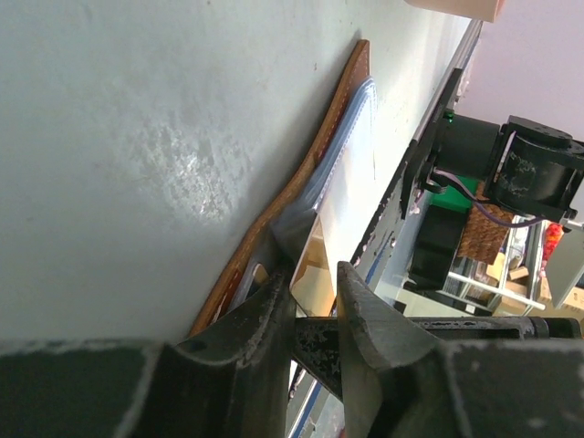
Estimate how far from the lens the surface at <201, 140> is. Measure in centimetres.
8.3 cm

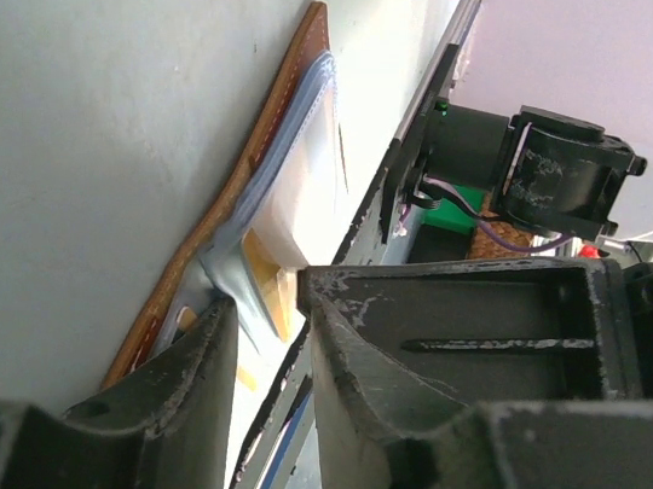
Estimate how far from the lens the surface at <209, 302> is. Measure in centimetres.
13.0 cm

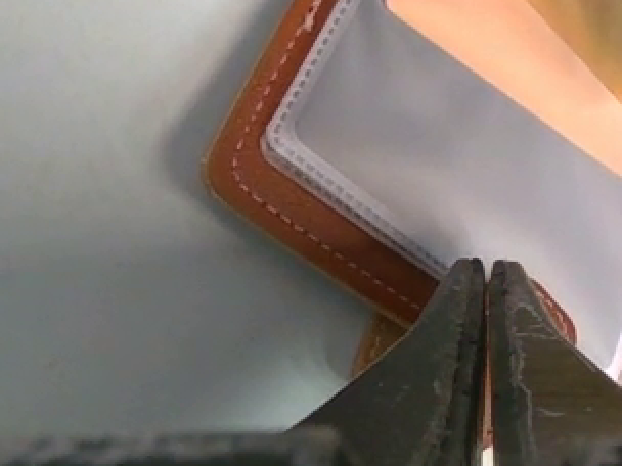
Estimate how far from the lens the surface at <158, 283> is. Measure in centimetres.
13.3 cm

